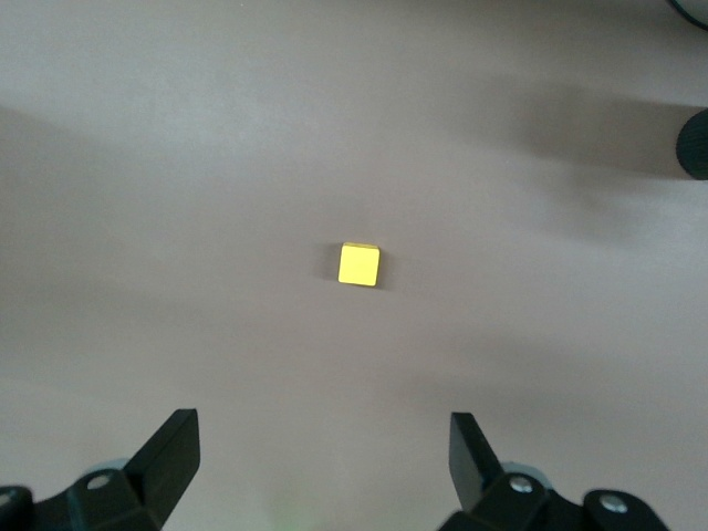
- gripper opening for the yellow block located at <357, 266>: 49 mm.
